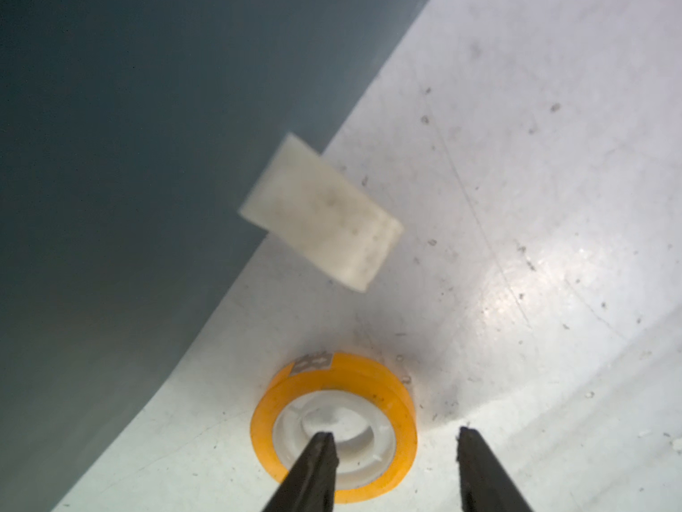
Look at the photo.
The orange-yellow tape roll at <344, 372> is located 28 millimeters from the end effector's fingertips.
